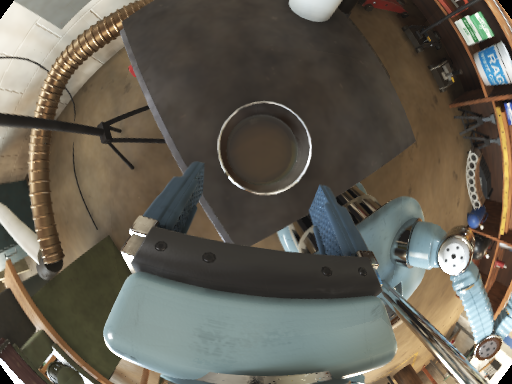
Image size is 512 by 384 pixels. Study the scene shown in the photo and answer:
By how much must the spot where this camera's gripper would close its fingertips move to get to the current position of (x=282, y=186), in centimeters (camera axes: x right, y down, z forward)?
(2.3, -0.2, 3.2)

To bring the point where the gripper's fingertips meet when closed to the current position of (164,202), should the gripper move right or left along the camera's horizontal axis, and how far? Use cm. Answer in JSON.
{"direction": "left", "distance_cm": 5.3}

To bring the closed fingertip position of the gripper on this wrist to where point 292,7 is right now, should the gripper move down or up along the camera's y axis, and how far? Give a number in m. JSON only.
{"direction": "up", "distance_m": 0.302}

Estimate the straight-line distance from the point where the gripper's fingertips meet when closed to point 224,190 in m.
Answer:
0.101

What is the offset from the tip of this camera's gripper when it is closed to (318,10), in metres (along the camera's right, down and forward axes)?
(0.092, -0.275, 0.023)

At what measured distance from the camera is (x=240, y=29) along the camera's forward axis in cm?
20.6

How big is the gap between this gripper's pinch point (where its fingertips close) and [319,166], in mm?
128

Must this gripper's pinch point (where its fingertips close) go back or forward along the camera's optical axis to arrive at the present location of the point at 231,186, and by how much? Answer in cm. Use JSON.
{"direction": "forward", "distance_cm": 9.0}

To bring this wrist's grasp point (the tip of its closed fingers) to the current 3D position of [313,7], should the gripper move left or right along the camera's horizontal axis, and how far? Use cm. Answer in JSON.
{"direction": "right", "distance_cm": 8.3}

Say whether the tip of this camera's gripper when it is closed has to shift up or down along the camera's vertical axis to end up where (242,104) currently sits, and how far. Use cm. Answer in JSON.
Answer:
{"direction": "up", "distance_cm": 11.2}

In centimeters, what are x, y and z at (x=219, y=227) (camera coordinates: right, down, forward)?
(-5.4, 5.2, 26.7)

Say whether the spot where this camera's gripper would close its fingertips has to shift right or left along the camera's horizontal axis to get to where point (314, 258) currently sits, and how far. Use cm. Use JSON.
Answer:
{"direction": "right", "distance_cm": 1.9}

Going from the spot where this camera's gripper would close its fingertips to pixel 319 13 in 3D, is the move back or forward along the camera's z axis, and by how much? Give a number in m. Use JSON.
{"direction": "forward", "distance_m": 0.030}

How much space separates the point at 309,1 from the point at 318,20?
0.156ft

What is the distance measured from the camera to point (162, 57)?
20.7 centimetres

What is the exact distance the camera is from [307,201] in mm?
251

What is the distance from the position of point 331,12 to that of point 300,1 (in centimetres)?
5.4

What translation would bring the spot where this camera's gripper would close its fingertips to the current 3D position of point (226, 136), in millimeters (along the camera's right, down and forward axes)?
(-35, -56, 36)

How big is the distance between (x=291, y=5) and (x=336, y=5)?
0.248 ft

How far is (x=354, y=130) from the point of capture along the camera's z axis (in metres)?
0.239
